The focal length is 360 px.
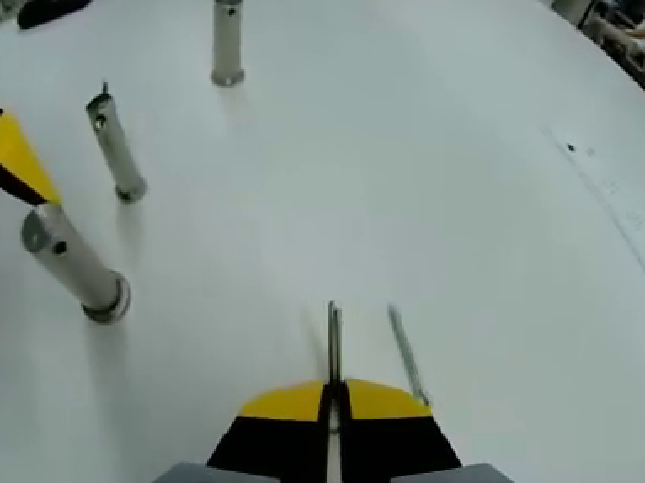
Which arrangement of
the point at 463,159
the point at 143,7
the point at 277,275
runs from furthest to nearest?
the point at 143,7 > the point at 463,159 > the point at 277,275

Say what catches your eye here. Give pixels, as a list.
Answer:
- thin cotter pin [335, 337]

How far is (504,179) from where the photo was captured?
23.1 centimetres

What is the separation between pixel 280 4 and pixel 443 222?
1.000ft

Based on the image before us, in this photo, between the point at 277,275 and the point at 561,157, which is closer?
the point at 277,275

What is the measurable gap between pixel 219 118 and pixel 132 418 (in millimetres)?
183

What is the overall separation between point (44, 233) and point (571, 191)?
0.334 metres

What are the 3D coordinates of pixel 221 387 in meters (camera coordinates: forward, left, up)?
(0.137, 0.042, -0.062)

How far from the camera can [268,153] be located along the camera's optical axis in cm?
20.7

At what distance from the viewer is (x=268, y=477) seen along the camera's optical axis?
59 mm

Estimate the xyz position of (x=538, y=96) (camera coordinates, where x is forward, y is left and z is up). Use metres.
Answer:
(0.316, -0.236, 0.156)

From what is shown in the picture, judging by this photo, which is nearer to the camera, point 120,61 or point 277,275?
point 277,275

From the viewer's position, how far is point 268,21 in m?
0.302

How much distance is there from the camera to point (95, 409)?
0.120 meters

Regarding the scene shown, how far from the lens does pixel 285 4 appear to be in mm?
329

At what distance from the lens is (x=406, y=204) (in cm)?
20.3

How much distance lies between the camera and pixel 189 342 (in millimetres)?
145

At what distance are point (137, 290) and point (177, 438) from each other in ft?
0.232
